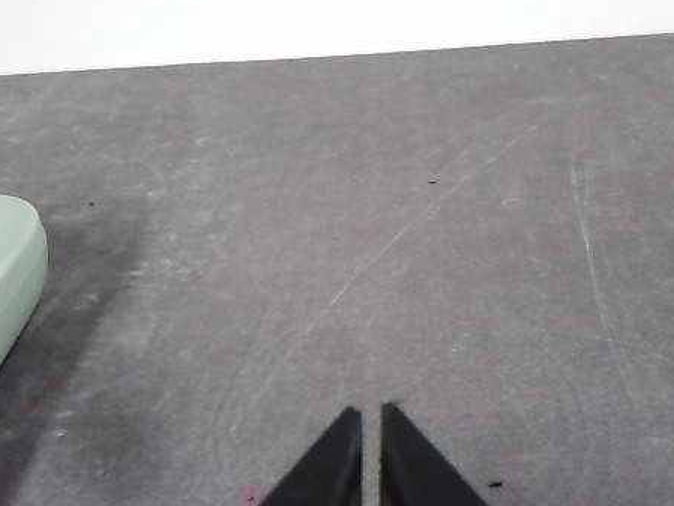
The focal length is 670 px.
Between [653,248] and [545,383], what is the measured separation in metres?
0.13

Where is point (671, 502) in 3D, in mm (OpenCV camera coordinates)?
(118, 88, 233)

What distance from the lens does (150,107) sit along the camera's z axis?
23.38 inches

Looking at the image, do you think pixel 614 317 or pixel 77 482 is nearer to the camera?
pixel 77 482

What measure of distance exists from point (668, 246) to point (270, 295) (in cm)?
21.8

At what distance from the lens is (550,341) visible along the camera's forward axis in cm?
30.7

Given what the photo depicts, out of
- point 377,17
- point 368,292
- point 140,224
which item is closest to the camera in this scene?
point 368,292

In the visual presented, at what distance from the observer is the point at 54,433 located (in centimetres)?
28.3

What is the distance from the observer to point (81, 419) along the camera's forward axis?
0.943 ft

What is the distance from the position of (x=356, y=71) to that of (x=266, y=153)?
0.19 metres

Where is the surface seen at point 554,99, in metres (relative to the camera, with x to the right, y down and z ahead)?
(0.180, -0.126, 0.555)

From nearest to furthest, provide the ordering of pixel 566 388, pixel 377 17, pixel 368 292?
pixel 566 388 → pixel 368 292 → pixel 377 17

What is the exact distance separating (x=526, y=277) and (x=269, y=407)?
153 millimetres

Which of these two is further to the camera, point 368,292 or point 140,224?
point 140,224

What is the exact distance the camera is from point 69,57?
2.278 feet

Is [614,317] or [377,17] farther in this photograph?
[377,17]

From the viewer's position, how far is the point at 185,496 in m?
0.25

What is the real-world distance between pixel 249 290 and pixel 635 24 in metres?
0.53

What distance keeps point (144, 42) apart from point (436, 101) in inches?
12.11

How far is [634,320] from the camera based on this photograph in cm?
31.5

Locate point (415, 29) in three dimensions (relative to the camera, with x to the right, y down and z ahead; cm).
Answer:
(7.8, -22.2, 67.6)

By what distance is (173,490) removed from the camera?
0.833ft

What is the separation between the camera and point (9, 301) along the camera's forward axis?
290mm
